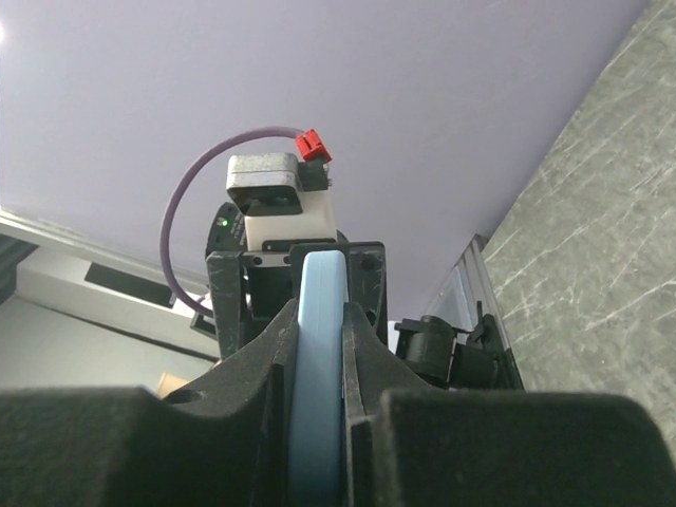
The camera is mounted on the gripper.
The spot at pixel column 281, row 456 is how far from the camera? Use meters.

That's 0.088 meters.

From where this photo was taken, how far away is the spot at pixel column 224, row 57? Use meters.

About 0.698 meters.

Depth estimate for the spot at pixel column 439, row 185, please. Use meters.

Somewhere near 0.790 meters.

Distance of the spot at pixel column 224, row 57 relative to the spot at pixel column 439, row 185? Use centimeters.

Just about 40.5 centimeters.

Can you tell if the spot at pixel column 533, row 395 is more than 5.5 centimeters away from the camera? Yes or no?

No

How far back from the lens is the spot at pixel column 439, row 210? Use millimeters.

Depth: 819 millimeters.

